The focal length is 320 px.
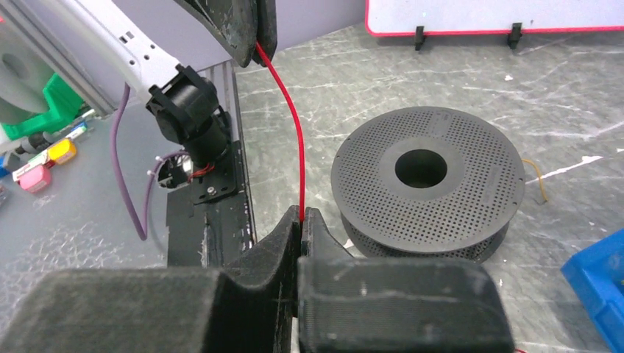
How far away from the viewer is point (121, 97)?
0.722 metres

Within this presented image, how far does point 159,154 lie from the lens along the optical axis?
0.573m

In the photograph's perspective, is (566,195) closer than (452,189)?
No

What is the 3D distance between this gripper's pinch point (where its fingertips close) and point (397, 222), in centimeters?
18.7

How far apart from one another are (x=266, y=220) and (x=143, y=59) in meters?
0.256

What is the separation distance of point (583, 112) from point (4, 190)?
995 mm

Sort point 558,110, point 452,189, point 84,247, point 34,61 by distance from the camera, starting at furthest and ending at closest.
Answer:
point 34,61 → point 84,247 → point 558,110 → point 452,189

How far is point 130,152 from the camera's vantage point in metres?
0.597

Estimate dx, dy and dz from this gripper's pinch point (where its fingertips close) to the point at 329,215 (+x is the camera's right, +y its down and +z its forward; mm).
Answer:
(21, 34, 268)

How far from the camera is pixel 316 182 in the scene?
1.493ft

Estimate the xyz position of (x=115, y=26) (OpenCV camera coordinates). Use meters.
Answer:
(-0.243, -0.179, 0.379)

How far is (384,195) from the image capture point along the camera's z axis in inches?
13.22

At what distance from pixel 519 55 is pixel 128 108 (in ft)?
2.546

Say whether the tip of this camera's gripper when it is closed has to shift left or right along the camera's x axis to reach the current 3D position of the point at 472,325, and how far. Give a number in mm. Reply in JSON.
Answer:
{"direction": "right", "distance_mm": 20}

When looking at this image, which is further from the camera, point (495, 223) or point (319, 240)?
point (495, 223)

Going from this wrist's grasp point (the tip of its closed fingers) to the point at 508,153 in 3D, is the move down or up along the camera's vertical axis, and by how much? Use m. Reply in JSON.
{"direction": "up", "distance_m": 0.041}

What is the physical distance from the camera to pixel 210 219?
0.453 m

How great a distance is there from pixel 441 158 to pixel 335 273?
347mm

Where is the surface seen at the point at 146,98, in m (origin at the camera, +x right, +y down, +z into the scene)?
(-0.221, -0.098, 0.407)

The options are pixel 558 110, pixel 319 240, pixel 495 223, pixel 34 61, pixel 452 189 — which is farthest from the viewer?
pixel 34 61

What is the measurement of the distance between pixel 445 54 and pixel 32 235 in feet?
2.515

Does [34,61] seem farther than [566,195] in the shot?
Yes

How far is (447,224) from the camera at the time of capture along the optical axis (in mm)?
300

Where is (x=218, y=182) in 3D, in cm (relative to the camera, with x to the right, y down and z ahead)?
(-15.2, 1.1, 48.6)

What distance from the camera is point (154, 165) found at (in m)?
0.556

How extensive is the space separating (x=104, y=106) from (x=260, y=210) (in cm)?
51.5

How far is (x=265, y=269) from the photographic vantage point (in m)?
0.078
